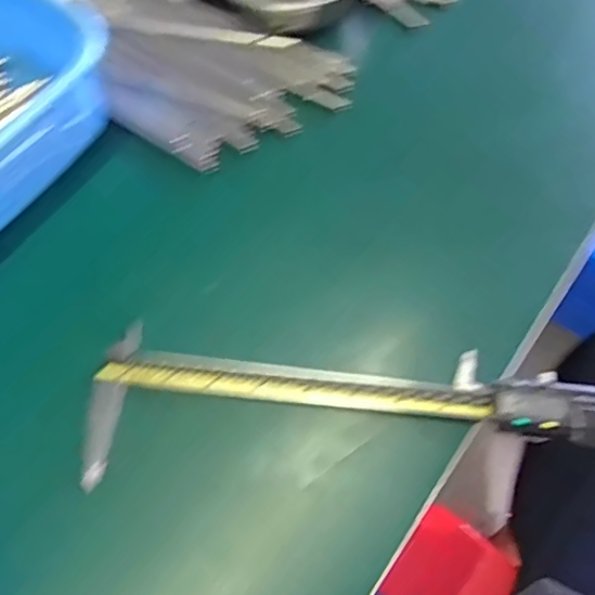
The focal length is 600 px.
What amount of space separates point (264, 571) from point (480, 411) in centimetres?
13.8

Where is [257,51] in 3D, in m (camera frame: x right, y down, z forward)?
(-0.029, -0.183, 0.451)

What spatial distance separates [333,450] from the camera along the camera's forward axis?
12.69 inches

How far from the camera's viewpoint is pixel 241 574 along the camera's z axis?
29.5 cm

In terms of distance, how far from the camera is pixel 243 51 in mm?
453

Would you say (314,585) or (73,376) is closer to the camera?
(314,585)

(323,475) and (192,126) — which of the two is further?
(192,126)

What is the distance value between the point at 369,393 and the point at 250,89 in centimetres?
24.5

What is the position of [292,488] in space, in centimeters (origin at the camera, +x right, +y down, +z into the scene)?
(-0.3, 10.0, 31.6)

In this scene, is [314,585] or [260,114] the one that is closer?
[314,585]

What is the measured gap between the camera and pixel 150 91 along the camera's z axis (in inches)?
17.11

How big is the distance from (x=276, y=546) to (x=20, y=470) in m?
0.21

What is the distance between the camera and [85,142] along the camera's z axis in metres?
0.43

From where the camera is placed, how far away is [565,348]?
1109mm

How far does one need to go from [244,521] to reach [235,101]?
11.26 inches

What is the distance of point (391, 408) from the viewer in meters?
0.33

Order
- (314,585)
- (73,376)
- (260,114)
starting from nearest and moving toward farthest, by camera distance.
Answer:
(314,585)
(260,114)
(73,376)

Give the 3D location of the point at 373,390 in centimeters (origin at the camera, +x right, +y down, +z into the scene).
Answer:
(4.2, 5.1, 33.0)

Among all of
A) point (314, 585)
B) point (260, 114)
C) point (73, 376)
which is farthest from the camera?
point (73, 376)

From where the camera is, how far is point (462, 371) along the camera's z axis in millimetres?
339

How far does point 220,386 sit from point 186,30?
0.942ft

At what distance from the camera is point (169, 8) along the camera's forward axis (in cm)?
47.9
